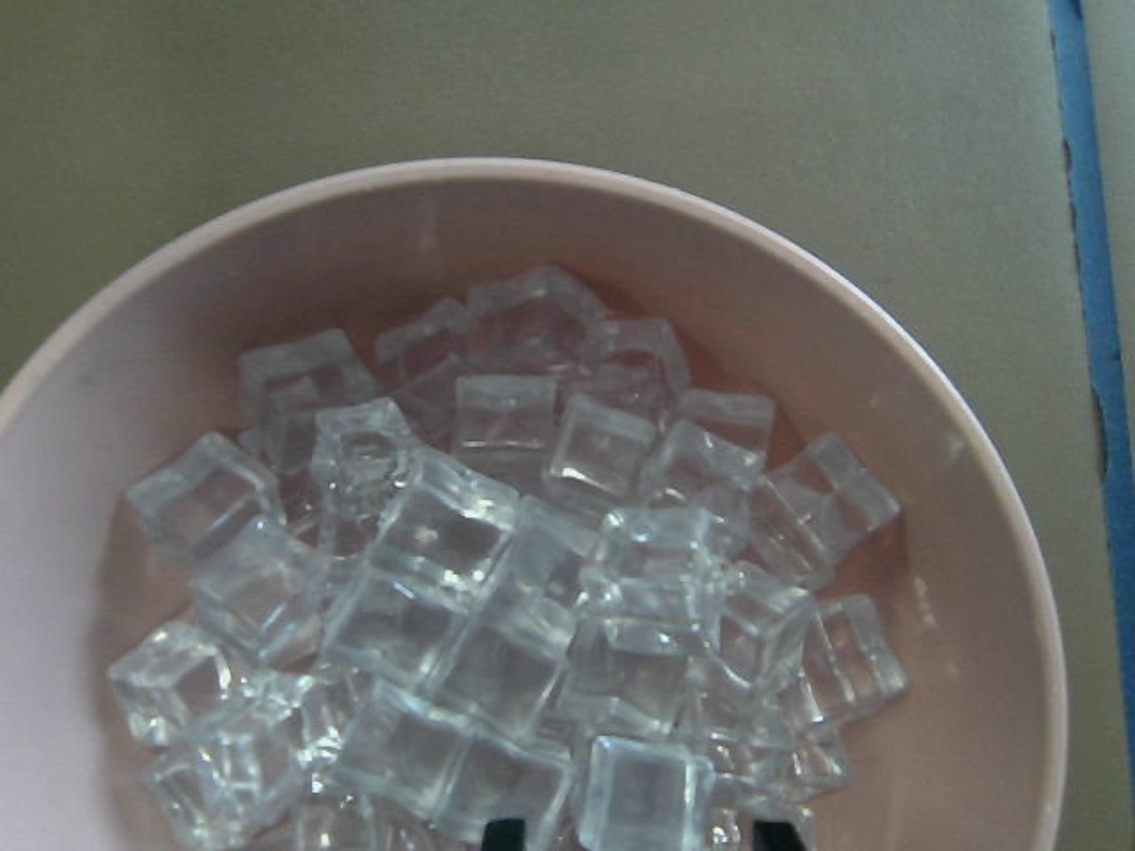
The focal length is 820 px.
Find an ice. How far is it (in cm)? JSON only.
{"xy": [199, 500], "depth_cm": 17.9}
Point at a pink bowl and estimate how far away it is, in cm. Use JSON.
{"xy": [960, 766], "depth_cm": 16.5}
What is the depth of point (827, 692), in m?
0.186
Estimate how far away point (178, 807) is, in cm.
18.2
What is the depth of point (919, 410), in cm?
14.6
